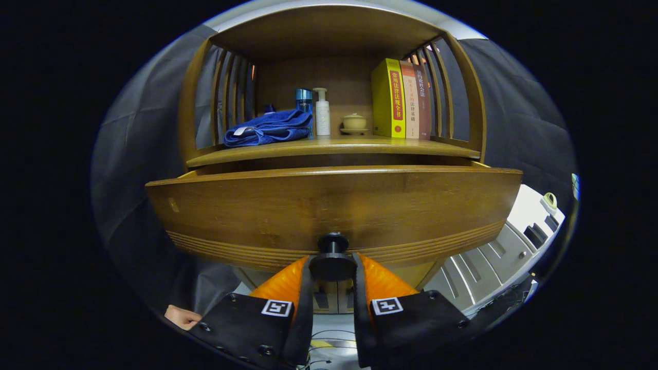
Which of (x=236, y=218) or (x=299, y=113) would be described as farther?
(x=299, y=113)

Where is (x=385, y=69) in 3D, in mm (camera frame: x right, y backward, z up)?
(150, -337, 388)

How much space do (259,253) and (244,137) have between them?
0.277 m

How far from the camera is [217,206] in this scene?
0.136 m

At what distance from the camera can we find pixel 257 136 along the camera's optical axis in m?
0.298

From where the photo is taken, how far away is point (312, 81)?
496 millimetres

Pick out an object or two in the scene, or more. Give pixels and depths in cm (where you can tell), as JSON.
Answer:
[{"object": "folded blue towel", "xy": [268, 128], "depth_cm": 30.2}, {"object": "small lidded ceramic pot", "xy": [354, 122], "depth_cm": 48.7}, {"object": "round dark knob", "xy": [332, 261], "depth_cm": 10.7}, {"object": "worktop", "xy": [329, 148]}, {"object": "white pump bottle", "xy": [322, 112], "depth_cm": 50.9}, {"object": "blue bottle", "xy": [304, 100], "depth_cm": 47.7}]

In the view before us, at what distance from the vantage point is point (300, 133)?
1.162 feet

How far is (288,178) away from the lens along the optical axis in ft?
0.412

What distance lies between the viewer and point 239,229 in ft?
0.476

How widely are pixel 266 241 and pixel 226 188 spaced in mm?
71

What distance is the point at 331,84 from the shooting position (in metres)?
0.500

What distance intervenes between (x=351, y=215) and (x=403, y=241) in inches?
2.71

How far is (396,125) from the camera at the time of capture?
39.3cm

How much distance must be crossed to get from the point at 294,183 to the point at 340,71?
611 millimetres

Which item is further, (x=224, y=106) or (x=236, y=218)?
(x=224, y=106)

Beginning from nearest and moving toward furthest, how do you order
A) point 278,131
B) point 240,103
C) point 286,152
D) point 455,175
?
point 455,175, point 286,152, point 278,131, point 240,103

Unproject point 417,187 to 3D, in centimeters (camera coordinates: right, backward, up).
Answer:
(7.2, -12.9, 0.0)
